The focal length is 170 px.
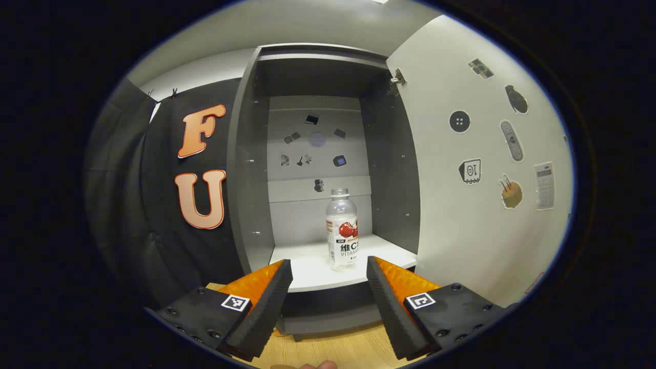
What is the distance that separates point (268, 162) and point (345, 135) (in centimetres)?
29.4

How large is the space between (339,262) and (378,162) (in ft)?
1.17

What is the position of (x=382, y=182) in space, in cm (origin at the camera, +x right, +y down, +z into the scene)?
(17.1, -1.0, 48.2)

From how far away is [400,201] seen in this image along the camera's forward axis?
0.39 m

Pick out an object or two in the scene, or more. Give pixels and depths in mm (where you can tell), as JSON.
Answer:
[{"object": "white shelf", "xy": [307, 266], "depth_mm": 337}, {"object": "cabinet", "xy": [246, 168], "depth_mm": 282}, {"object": "wooden table", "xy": [328, 351]}]

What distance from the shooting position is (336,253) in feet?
1.01

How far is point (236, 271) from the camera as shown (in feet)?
2.02

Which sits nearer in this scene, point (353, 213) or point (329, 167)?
point (353, 213)

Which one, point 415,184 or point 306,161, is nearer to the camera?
point 415,184

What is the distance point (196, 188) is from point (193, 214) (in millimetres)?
145

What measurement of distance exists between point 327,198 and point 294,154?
0.20 m

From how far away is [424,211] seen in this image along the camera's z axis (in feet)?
0.95

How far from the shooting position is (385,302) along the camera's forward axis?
2.98 inches

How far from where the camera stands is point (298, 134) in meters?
0.55

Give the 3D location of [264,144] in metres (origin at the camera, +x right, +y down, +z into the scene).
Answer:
(-0.194, -0.148, 0.477)

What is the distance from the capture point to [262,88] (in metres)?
0.37

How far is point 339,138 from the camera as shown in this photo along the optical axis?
56.9 cm
